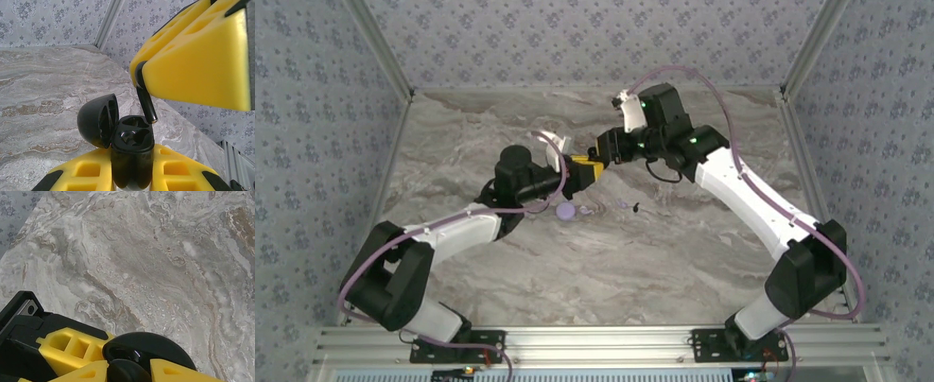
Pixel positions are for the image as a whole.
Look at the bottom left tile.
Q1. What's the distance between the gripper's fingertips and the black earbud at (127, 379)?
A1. about 0.9 centimeters

